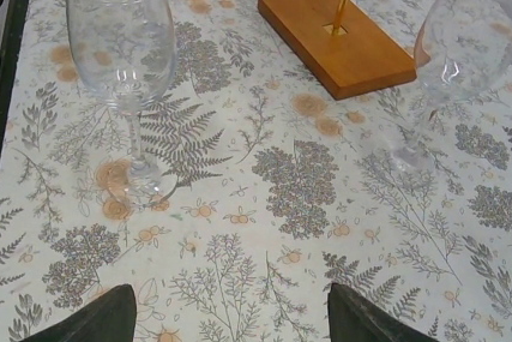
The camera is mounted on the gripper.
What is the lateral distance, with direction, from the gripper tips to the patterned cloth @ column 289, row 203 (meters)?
Right 0.053 meters.

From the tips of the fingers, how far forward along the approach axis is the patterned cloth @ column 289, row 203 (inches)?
9.4 inches.

